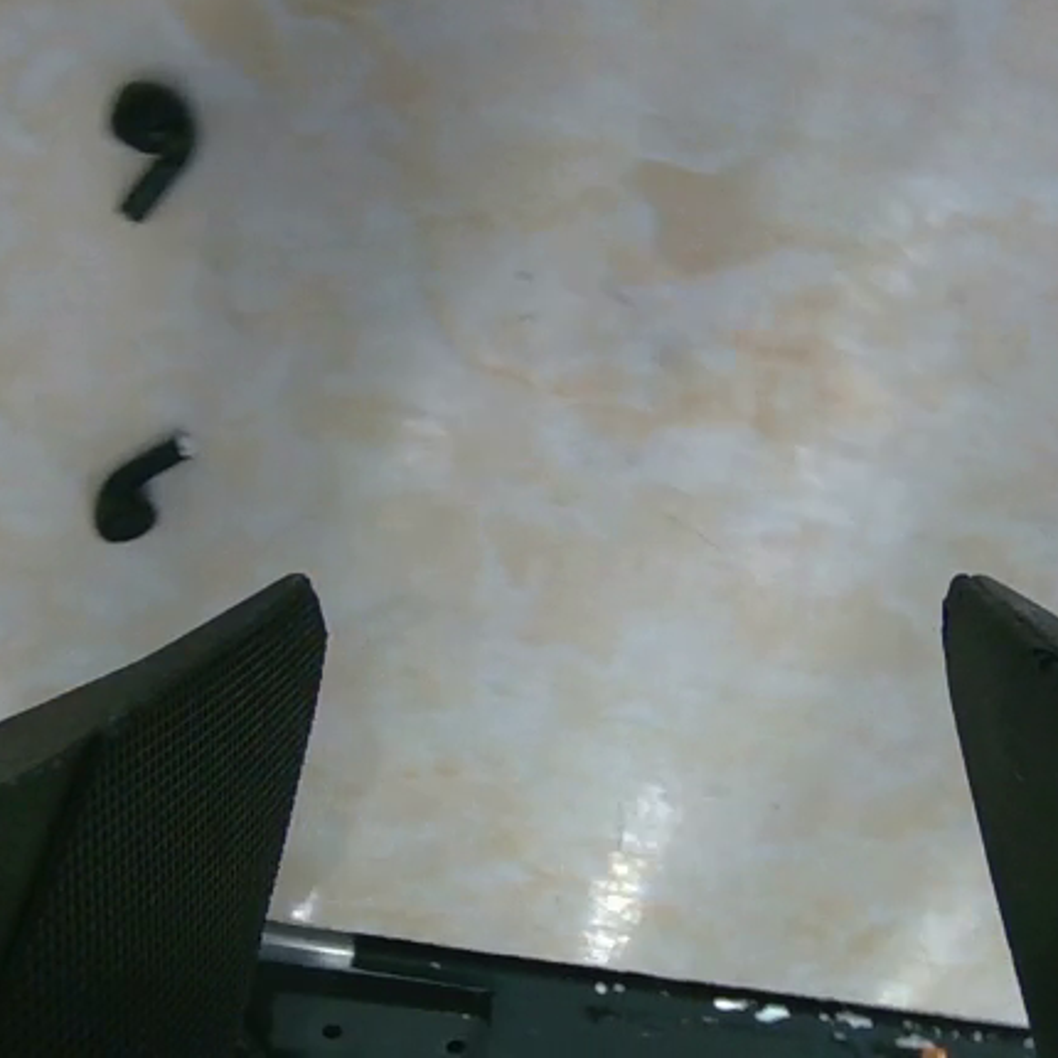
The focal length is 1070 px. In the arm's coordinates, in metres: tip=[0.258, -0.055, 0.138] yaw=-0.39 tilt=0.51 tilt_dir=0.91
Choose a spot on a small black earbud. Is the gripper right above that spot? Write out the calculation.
Small black earbud: at (151, 111)
Spot straight below the gripper: (560, 360)
Offset right in the picture ≈ -0.086 m
Offset up in the picture ≈ 0.060 m
Picture right, in the arm's axes = (cos(yaw), sin(yaw)) = (cos(-0.39), sin(-0.39)) = (0.925, -0.380)
Picture up, in the arm's axes = (-sin(yaw), cos(yaw)) = (0.380, 0.925)
Move = offset right × picture right + offset up × picture up = -0.086 × (0.925, -0.380) + 0.060 × (0.380, 0.925) = (-0.057, 0.088) m
New position = tip + move = (0.258, -0.055) + (-0.057, 0.088) = (0.201, 0.033) m
Length of the move = √((-0.057)² + 0.088²) = 0.105 m
Lined up (within 0.02 m)? 0.105 ≥ 0.02, so no
